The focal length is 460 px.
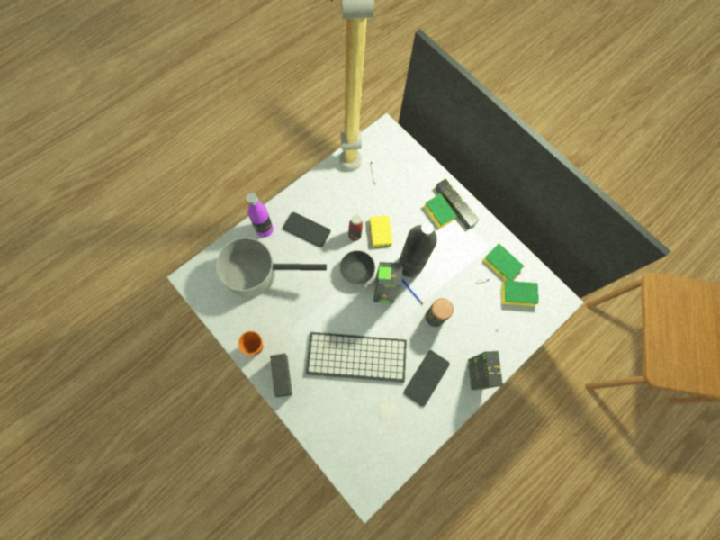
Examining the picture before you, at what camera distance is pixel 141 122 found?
2.415 m

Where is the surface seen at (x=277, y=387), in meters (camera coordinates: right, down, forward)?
(-0.235, 0.335, 1.313)

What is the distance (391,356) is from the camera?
4.611 feet

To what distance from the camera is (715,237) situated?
2339 mm

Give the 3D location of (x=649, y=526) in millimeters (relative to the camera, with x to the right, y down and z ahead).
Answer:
(1207, 1068, 1920)

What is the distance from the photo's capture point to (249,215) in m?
1.389

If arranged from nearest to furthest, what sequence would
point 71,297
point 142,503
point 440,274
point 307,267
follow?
1. point 307,267
2. point 440,274
3. point 142,503
4. point 71,297

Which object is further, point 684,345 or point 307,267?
point 684,345

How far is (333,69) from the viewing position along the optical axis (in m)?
2.564

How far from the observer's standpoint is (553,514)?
192.0 centimetres

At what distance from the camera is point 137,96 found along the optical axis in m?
2.463

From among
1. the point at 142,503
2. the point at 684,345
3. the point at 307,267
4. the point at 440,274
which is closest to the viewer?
the point at 307,267

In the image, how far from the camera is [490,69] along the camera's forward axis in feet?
8.547

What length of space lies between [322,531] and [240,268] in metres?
1.156

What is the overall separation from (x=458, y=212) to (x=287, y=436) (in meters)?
1.188

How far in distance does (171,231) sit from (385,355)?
4.496 ft

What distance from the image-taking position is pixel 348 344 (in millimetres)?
1415

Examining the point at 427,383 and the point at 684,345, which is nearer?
the point at 427,383

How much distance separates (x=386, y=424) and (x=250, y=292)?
1.862 feet

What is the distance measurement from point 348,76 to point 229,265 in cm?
69.7

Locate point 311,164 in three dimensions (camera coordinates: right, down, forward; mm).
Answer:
(-249, -547, 2378)

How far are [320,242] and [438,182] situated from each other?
45.2 centimetres

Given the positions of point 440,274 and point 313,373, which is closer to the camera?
point 313,373
